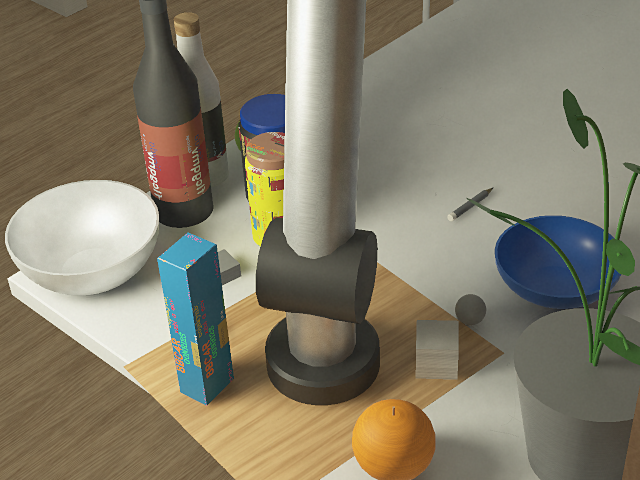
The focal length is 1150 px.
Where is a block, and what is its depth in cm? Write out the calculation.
Position in the image: (437, 349)
Opposite edges: (437, 320), (437, 378)
Size in the image = 378 - 320 = 58 px
Real size: about 6.1 cm
Depth = focal length * real size / size in the image = 1150 * 6.1 / 58 = 120.9 cm
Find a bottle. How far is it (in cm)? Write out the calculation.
Position in the image: (171, 125)
Opposite edges: (138, 117), (200, 108)
Size in the image = sqrt((200 - 138)^2 + (117 - 108)^2) = 63 px
Real size: about 7.4 cm
Depth = focal length * real size / size in the image = 1150 * 7.4 / 63 = 135.1 cm
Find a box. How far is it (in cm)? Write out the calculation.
Position in the image: (196, 317)
Opposite edges: (169, 324), (225, 314)
Size in the image = sqrt((225 - 169)^2 + (324 - 314)^2) = 57 px
Real size: about 5.8 cm
Depth = focal length * real size / size in the image = 1150 * 5.8 / 57 = 117.0 cm
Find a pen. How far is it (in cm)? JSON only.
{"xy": [468, 205], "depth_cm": 143.6}
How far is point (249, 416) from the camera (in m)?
1.190
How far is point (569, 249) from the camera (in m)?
1.354
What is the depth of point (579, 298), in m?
1.245
